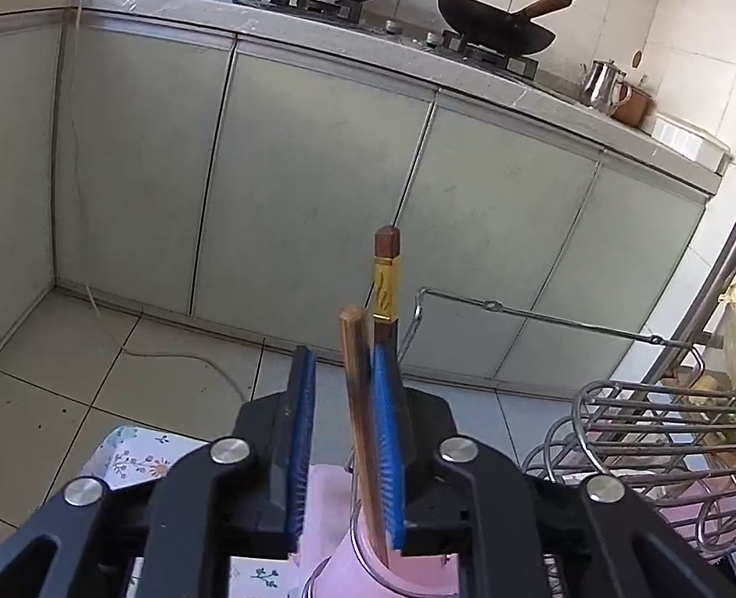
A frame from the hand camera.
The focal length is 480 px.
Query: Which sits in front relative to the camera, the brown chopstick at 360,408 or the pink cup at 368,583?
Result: the brown chopstick
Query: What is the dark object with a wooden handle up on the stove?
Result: It is a frying pan or wok.
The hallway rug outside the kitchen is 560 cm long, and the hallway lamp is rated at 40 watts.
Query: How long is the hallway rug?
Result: The hallway rug is 560 cm long.
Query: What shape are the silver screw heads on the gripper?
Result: Round, like discs.
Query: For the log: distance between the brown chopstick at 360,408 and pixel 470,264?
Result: roughly 0.964 m
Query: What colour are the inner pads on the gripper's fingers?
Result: The inner pads are blue.
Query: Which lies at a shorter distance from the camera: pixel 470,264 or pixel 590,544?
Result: pixel 590,544
